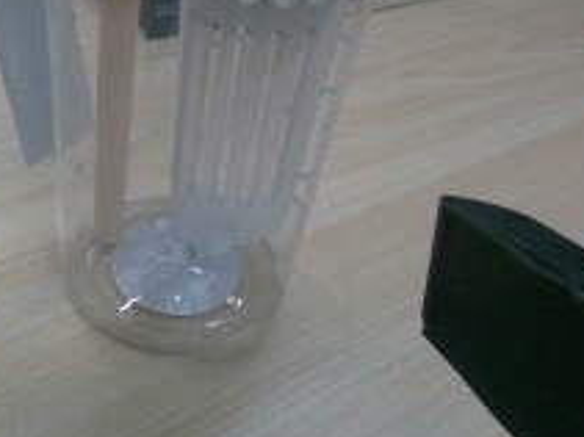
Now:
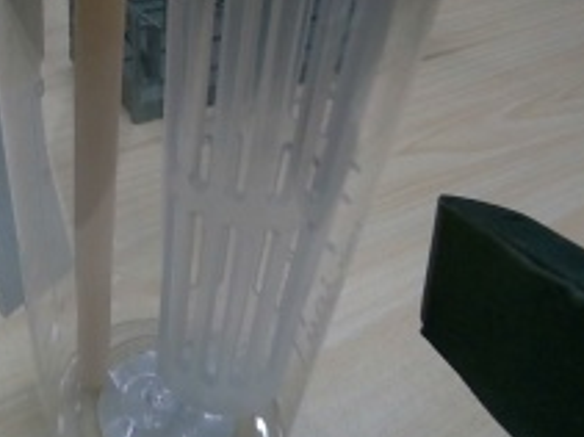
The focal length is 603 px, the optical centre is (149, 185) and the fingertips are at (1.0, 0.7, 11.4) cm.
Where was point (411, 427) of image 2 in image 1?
[401, 287]
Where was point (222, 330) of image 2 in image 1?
[228, 175]
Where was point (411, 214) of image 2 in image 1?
[408, 124]
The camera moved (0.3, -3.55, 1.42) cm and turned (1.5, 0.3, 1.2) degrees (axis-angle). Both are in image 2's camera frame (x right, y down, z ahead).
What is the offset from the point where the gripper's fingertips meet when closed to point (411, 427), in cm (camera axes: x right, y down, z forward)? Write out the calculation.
Same point in image 1: (401, 287)
Lens distortion: small
Corrected for the turn = (401, 287) rotated by (-1.5, -0.3, -1.2) degrees = (401, 298)
Shift in y = 298 - 427 = -129 px
Pixels from centre = 298 - 185 = 113 px
Depth = (focal length * move down - pixels from centre * move ahead) / shift = (603 * (-3.55) - 113 * 1.42) / (-129) = (-2140.65 - 160.46) / (-129) = -2301.11 / (-129) = 17.8 cm
Right of the camera = (x - centre x) * depth / focal length = (411 - 149) * 17.8 / 603 = 7.7 cm
Down from the camera = (y - centre y) * depth / focal length = (427 - 185) * 17.8 / 603 = 7.1 cm
From the fingertips = (right, down, depth) - fingertips = (7.7, 7.1, 17.8) - (1.0, 0.7, 11.4) = (6.7, 6.4, 6.4) cm
Between the fingers? no
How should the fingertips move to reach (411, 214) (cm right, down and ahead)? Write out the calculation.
Same point in image 1: (408, 124)
Lens distortion: small
Corrected for the turn = (408, 124) rotated by (-1.5, -0.3, -1.2) degrees = (402, 135)
Shift in y = 135 - 214 = -79 px
Pixels from centre = 135 - 185 = -50 px
Depth = (focal length * move down - pixels from centre * move ahead) / shift = (603 * (-3.55) - (-50) * 1.42) / (-79) = (-2140.65 - (-71)) / (-79) = -2069.65 / (-79) = 26.2 cm
Right of the camera = (x - centre x) * depth / focal length = (411 - 149) * 26.2 / 603 = 11.4 cm
Down from the camera = (y - centre y) * depth / focal length = (214 - 185) * 26.2 / 603 = 1.3 cm
From the fingertips = (right, down, depth) - fingertips = (11.4, 1.3, 26.2) - (1.0, 0.7, 11.4) = (10.4, 0.6, 14.8) cm
Between the fingers? no
